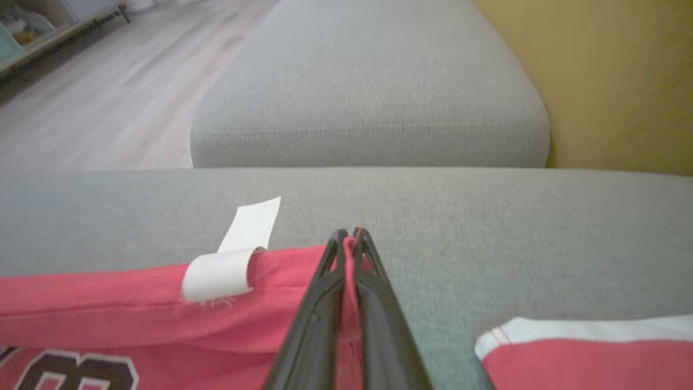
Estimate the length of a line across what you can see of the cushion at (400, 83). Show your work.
True size ≈ 49.8 cm
Edges: (215, 83), (531, 83)
Size in pixels = 531 − 215 = 316 px
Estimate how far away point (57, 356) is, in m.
0.150
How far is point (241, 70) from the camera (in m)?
0.450
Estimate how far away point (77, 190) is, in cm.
27.3
